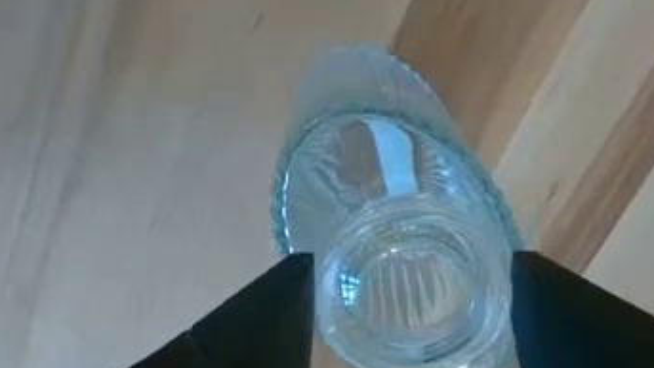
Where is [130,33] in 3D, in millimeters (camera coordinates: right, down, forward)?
(-53, -41, 169)

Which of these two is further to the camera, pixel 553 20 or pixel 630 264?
pixel 630 264

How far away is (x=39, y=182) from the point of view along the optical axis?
7.28 inches

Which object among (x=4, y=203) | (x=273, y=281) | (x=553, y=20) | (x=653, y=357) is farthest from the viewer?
(x=4, y=203)

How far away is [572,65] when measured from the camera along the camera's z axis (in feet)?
0.557

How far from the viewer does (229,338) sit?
0.071 meters

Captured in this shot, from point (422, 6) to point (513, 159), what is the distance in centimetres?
5.2

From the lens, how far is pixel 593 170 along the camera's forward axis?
0.591 feet

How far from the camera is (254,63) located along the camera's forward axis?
0.172m

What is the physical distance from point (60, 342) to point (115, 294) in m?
0.026

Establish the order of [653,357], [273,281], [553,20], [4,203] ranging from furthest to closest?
[4,203]
[553,20]
[273,281]
[653,357]

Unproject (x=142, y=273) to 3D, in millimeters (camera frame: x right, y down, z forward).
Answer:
(-57, 28, 195)

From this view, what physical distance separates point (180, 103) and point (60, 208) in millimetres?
50

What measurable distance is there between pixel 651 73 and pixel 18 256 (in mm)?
195

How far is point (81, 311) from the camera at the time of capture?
0.200m

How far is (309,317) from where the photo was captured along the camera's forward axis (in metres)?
0.094

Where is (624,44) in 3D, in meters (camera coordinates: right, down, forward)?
(0.083, -0.039, 0.167)

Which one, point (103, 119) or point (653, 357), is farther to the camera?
point (103, 119)

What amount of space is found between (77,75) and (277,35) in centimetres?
5.7

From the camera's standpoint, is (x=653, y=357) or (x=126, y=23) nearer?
(x=653, y=357)

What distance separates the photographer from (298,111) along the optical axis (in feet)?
0.577

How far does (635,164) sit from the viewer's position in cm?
17.9

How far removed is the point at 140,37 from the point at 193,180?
0.043 meters
